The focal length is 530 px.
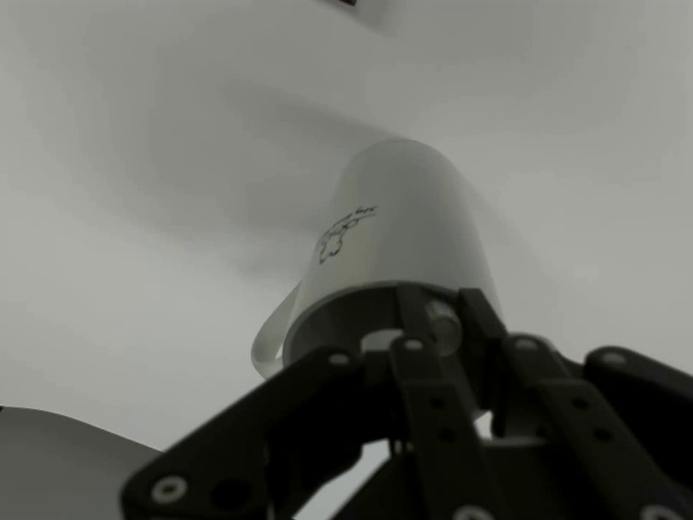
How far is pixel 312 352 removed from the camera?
0.12 metres

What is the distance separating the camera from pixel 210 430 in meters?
0.10

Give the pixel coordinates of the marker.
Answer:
[445,331]

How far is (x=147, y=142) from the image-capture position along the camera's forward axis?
0.29 m

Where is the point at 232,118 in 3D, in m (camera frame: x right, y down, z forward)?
(-0.060, -0.075, 0.279)

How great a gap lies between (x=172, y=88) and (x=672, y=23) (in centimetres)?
23.6

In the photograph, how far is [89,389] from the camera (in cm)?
43.0

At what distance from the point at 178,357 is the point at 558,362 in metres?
0.33

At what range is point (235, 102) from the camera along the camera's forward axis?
27.3cm

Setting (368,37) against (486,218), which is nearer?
(368,37)

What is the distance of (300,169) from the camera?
294 mm

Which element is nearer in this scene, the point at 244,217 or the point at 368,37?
the point at 368,37

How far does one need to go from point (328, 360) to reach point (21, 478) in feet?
2.56

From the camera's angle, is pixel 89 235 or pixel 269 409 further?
pixel 89 235

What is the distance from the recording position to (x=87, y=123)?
28.7 centimetres

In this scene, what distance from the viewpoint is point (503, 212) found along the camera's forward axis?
30.0 cm

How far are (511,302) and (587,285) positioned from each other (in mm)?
46

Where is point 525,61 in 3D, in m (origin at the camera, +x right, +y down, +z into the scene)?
(0.084, -0.093, 0.249)
